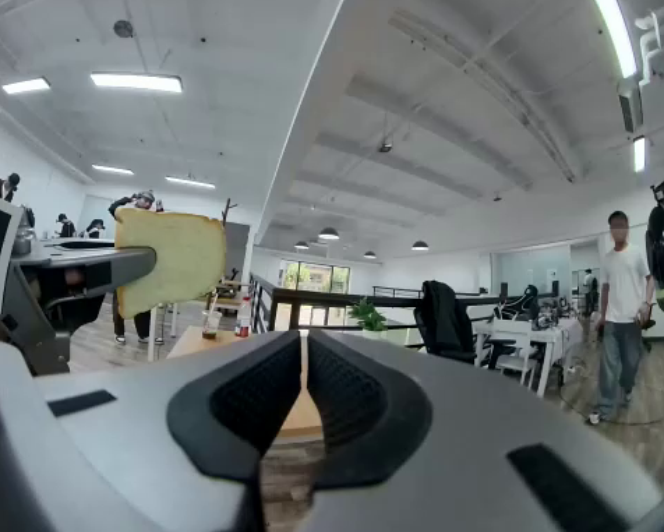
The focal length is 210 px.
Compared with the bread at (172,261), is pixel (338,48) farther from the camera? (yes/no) Yes.
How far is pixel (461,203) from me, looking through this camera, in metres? 5.635
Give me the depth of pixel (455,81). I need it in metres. 1.882
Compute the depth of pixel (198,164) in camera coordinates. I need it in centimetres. 432.8
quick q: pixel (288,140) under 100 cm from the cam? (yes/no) No.
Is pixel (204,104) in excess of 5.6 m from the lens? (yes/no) No.
